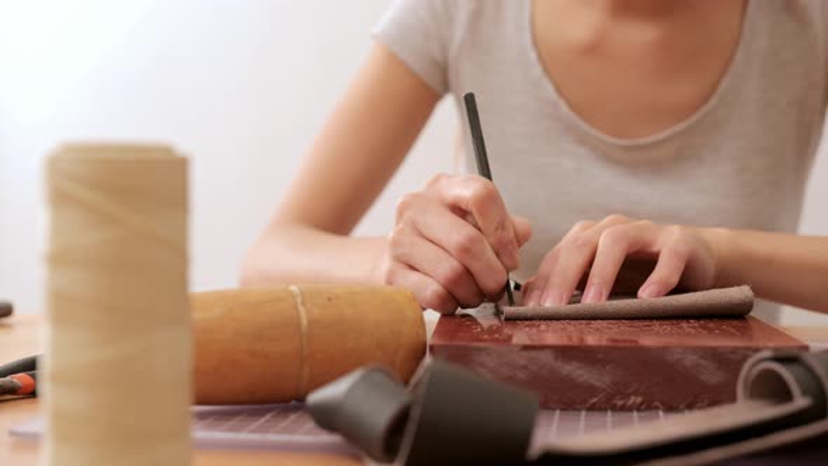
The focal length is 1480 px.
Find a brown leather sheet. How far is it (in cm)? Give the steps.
Location: (644, 306)
Opposite edges: (501, 315), (751, 301)
Apparent span = sqrt((751 - 501)**2 + (315 - 301)**2) = 250 px
Actual span ~ 15.0 cm
Depth = focal length * actual span / apparent span = 1480 * 15.0 / 250 = 88.8 cm
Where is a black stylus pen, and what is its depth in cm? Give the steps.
Location: (480, 157)
Opposite edges: (469, 93), (514, 303)
Apparent span = sqrt((514 - 469)**2 + (303 - 93)**2) = 215 px
Actual span ~ 15.4 cm
Depth = focal length * actual span / apparent span = 1480 * 15.4 / 215 = 106.0 cm
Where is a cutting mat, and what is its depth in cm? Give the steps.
Location: (313, 437)
Opposite edges: (10, 431), (678, 414)
Apparent span = sqrt((678 - 10)**2 + (431 - 414)**2) = 668 px
Actual span ~ 33.9 cm
Depth = focal length * actual span / apparent span = 1480 * 33.9 / 668 = 75.1 cm
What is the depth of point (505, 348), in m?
0.775
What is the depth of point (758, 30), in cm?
142.4
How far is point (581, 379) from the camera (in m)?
0.777
